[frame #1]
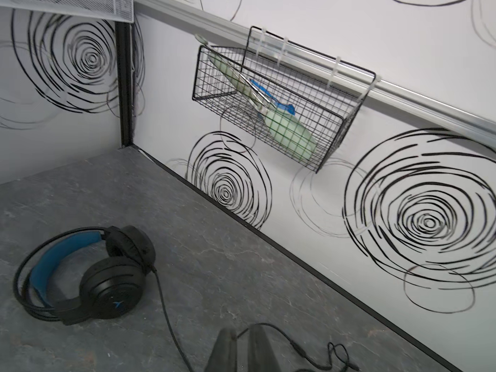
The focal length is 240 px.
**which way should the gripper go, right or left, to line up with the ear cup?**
Left.

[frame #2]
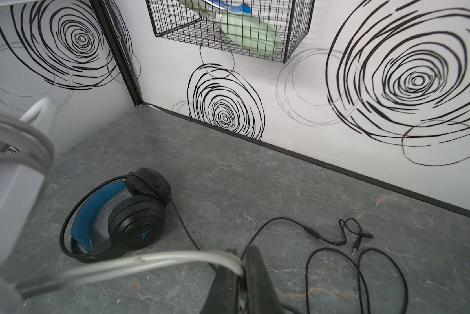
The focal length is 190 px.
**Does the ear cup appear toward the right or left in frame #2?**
Left.

